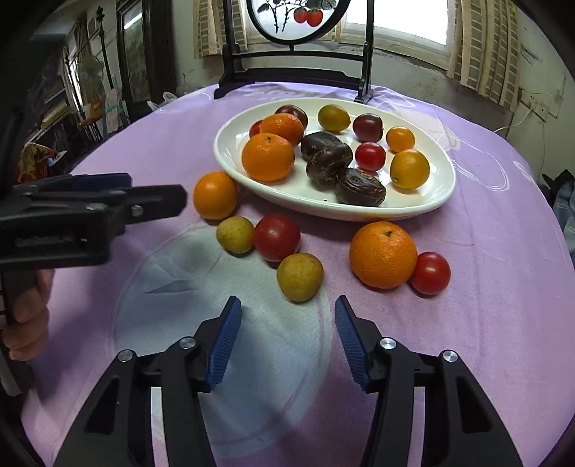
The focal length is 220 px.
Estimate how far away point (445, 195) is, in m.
0.140
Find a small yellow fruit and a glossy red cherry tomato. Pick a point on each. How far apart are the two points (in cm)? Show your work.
Small yellow fruit: pixel (300, 273), depth ≈ 12.0 cm
Glossy red cherry tomato: pixel (370, 155), depth ≈ 18.6 cm
Gap across the image ≈ 12.2 cm
Depth gap = 18.6 − 12.0 = 6.6 cm
Straight-line distance = √(gap across the image² + depth gap²) = √(12.2² + 6.6²) = 13.9 cm
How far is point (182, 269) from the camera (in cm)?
14.8
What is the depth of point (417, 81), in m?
0.666
